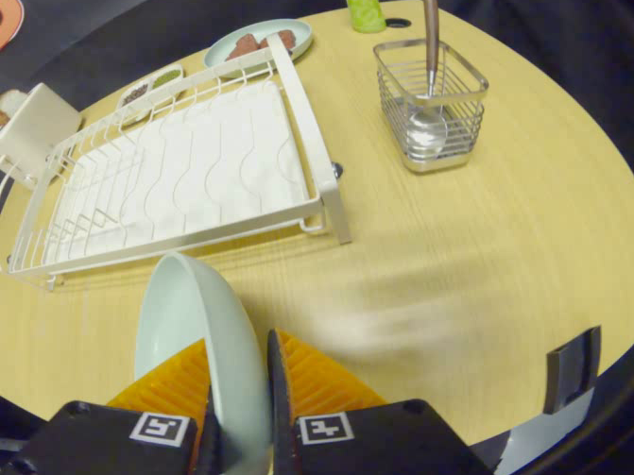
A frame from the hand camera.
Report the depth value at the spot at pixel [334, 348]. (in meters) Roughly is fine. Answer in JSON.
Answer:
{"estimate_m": 0.21}
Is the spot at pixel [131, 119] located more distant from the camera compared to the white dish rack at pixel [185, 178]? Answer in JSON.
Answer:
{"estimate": true}
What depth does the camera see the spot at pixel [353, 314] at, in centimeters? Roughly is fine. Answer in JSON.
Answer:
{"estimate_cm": 22}
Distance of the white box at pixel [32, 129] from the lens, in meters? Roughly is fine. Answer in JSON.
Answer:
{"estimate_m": 0.34}
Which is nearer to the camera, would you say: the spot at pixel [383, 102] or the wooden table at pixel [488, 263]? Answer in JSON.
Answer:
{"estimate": "wooden table at pixel [488, 263]"}
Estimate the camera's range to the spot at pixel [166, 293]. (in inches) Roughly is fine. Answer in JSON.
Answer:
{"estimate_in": 8}
